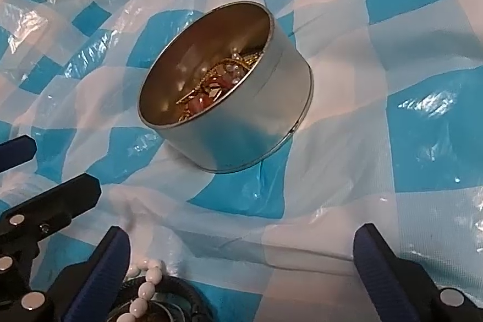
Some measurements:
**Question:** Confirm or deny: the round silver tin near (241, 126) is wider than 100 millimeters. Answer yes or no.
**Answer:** No.

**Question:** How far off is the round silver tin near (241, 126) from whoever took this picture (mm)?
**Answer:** 169

